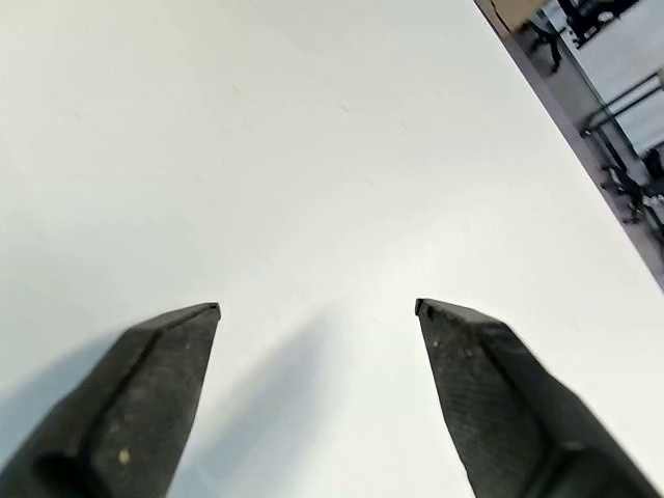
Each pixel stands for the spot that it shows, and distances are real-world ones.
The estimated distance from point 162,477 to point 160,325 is 3 centimeters.
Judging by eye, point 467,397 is 7 centimeters from the camera.
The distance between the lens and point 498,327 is 7 centimeters.
